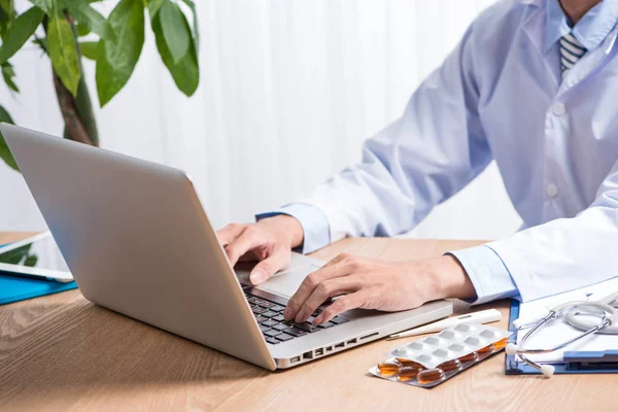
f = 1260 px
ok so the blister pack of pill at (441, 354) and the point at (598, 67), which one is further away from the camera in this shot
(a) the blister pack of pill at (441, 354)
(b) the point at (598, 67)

b

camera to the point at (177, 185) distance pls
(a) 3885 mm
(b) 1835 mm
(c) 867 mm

c

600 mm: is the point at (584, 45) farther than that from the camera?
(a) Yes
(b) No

a

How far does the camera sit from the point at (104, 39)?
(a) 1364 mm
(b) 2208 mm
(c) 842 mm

a

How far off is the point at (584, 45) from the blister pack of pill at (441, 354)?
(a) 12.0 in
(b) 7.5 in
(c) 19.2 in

c

